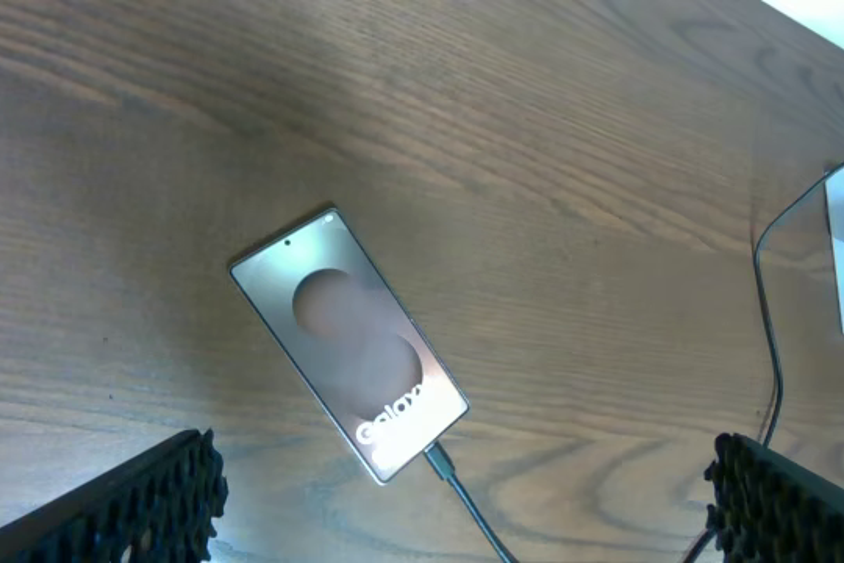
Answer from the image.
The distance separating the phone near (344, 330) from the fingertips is 25 cm.
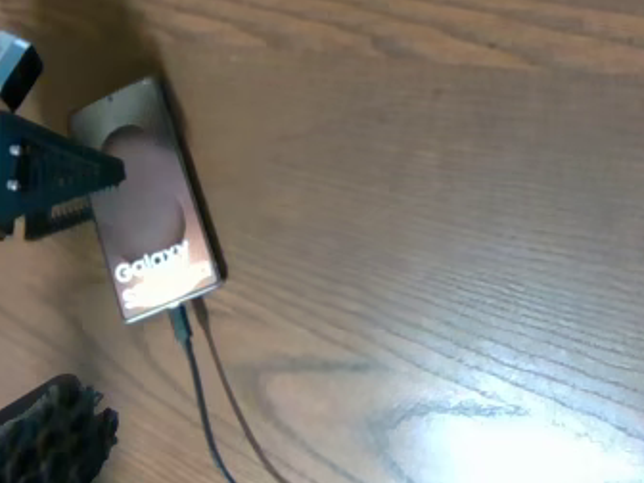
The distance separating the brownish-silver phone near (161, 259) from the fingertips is 37 cm.
